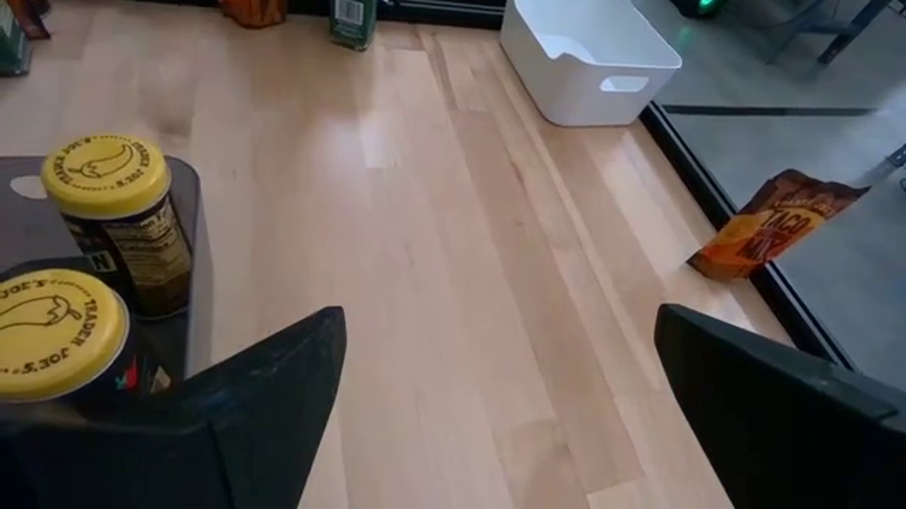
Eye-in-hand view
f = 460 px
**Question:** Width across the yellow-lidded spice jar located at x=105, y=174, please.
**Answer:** 4.8 centimetres

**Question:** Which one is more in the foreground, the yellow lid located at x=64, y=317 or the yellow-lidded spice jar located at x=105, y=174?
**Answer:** the yellow lid

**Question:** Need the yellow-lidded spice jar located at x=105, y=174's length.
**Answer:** 11.0 centimetres

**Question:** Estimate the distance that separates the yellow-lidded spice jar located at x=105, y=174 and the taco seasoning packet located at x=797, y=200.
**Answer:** 44.6 centimetres

